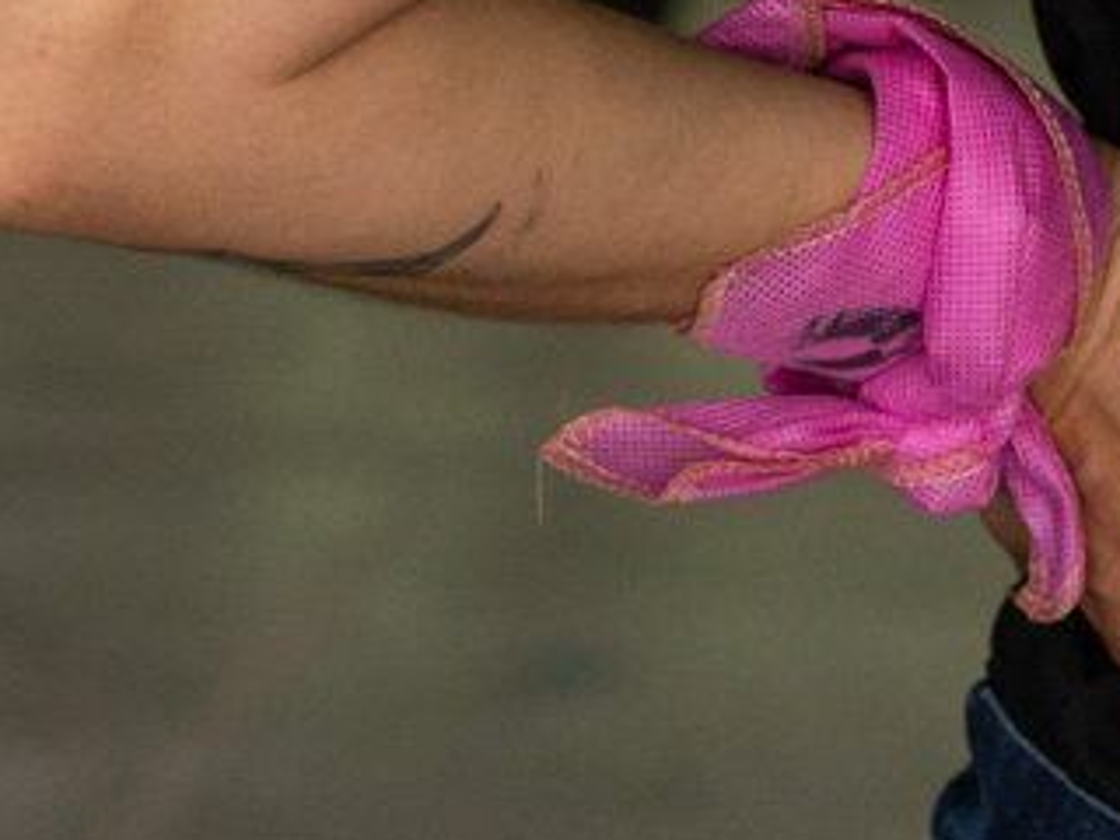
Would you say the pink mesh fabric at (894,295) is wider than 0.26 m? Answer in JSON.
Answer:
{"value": false}
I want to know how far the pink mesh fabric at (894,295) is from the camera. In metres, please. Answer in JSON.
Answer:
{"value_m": 1.57}
